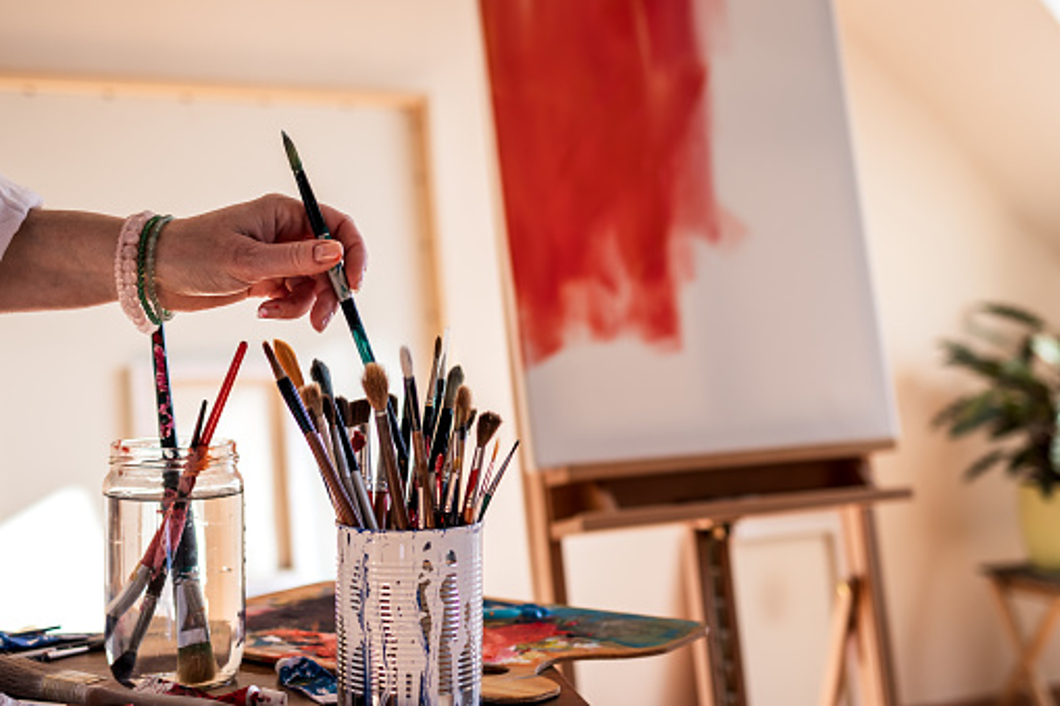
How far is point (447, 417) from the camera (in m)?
0.724
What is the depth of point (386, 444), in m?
0.690
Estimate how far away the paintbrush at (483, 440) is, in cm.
72.7
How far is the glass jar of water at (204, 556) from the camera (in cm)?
77.0
